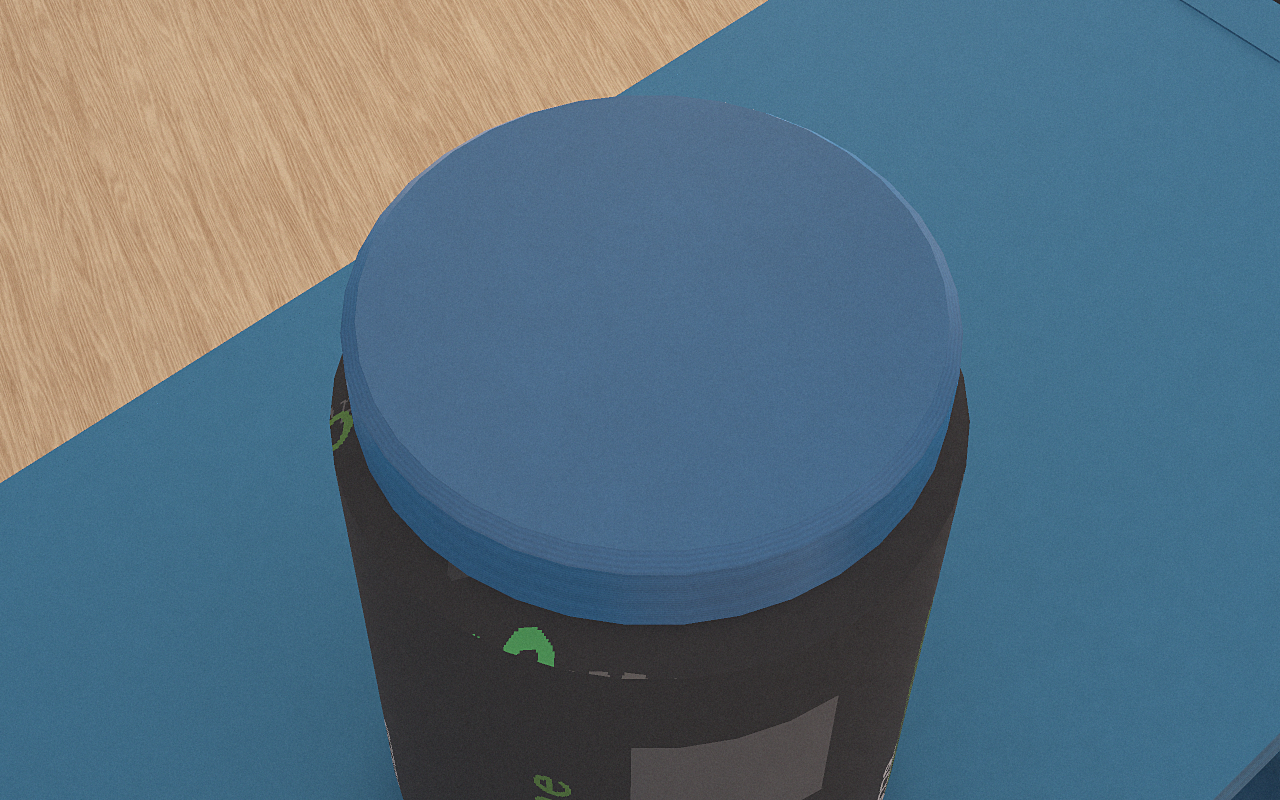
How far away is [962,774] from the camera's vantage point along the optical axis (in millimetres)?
331

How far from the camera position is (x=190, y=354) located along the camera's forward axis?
250.1cm

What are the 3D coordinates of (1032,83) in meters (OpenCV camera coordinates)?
(0.087, -0.070, 0.432)

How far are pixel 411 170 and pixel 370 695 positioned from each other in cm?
240.6

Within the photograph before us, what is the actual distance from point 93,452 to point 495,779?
13.7 cm

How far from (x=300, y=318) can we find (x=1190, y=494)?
0.175 m

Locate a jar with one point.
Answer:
[648,458]

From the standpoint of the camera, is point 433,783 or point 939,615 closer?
point 433,783

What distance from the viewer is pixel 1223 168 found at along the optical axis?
41.7 centimetres

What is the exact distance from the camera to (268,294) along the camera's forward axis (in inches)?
100.91

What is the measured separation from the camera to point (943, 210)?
40.9 centimetres

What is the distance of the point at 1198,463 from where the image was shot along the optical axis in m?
0.370

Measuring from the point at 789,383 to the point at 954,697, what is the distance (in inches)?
4.75

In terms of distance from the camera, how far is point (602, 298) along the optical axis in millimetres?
246

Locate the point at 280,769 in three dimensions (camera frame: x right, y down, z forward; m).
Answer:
(-0.060, 0.062, 0.330)

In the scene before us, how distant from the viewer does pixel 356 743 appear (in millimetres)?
333

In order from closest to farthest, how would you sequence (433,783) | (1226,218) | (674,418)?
(674,418)
(433,783)
(1226,218)

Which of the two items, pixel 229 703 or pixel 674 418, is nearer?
pixel 674 418
